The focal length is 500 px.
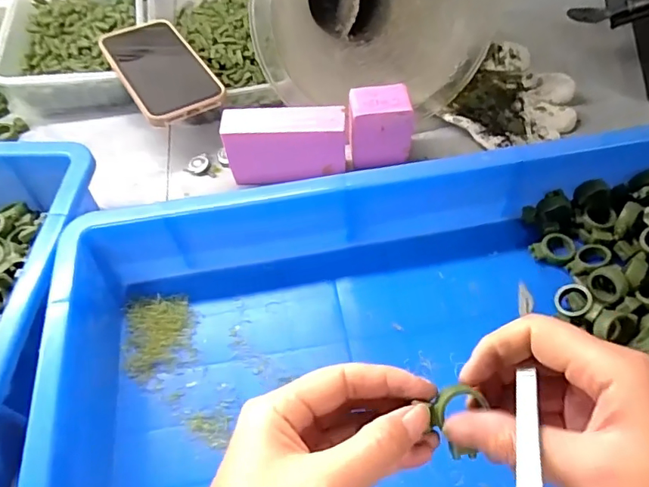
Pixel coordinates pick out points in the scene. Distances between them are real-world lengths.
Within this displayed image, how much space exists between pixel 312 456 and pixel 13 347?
220 millimetres

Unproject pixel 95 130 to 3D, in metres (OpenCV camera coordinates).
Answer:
(-0.251, -0.124, 0.544)

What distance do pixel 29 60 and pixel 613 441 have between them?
635 millimetres

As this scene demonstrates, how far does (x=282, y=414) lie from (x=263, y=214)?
0.200m

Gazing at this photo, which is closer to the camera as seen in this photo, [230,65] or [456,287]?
[456,287]

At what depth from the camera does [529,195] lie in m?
0.421

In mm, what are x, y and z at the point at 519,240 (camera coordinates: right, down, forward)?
(167, -3, 426)

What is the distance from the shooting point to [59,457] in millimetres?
282

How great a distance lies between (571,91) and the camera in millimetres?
512

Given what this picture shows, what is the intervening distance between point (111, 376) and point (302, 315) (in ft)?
0.484

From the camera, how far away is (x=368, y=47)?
1.759ft

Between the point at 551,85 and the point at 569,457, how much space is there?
427mm

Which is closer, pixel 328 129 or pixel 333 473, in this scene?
pixel 333 473

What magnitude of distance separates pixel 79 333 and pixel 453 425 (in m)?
0.247

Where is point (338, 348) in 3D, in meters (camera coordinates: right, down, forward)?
(0.011, 0.081, 0.381)

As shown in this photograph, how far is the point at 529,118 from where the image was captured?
0.509 metres

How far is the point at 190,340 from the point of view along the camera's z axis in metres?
0.387

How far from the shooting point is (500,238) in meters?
0.424

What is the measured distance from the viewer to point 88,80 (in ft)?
1.707

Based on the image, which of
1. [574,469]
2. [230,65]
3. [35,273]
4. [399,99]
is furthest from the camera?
[230,65]

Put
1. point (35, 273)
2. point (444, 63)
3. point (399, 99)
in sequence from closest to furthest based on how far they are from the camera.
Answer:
point (35, 273), point (399, 99), point (444, 63)

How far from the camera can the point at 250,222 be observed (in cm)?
40.3

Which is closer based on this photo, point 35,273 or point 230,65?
point 35,273
